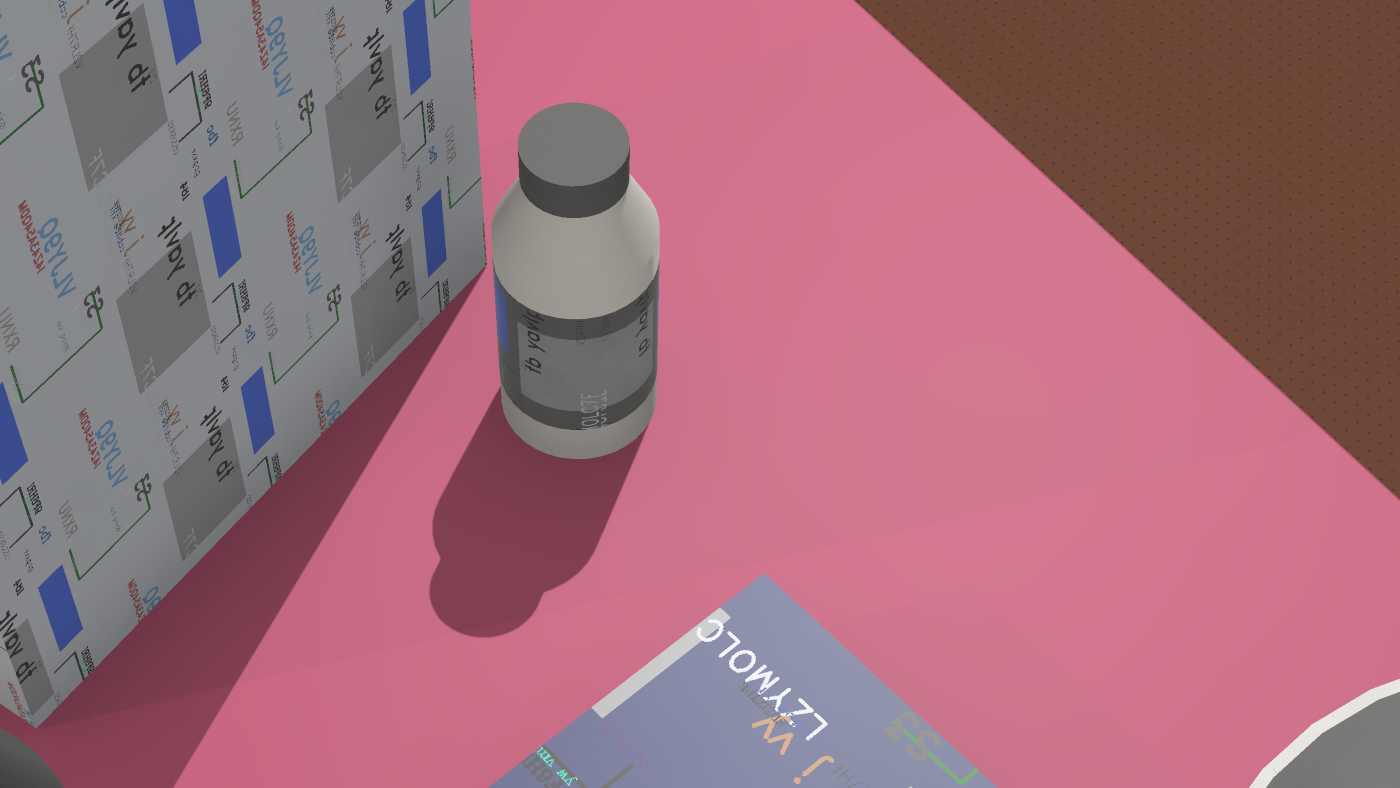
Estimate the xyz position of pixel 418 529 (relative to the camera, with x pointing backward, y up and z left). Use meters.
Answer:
(-0.745, -0.040, 0.082)

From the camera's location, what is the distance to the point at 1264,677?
2.371ft

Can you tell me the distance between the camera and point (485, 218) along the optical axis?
0.815m

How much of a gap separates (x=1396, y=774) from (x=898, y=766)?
4.97 inches

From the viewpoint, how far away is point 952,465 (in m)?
0.763

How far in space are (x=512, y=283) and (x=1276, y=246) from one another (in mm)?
1233

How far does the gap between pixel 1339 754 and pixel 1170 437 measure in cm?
18.6

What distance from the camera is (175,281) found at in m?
0.650

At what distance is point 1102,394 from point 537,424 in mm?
173

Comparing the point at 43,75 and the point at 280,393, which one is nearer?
the point at 43,75

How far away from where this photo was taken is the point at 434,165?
29.14 inches

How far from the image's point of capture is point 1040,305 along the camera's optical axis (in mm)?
800

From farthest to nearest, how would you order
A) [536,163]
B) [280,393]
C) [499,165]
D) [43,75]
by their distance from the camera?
[499,165] → [280,393] → [536,163] → [43,75]

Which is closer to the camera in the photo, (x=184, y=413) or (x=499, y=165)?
(x=184, y=413)

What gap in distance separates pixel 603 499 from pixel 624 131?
4.79 inches

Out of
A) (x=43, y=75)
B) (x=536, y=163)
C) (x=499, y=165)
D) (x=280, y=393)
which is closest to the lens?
(x=43, y=75)

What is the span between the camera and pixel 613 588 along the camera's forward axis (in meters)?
0.735

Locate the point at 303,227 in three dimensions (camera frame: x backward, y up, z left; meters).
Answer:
(-0.693, 0.045, 0.108)

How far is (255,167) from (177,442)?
0.084 meters

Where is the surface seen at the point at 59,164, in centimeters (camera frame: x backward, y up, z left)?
(-58.3, 5.2, 14.6)

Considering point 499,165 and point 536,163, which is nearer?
point 536,163

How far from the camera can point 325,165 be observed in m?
0.686

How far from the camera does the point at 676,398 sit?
2.544ft
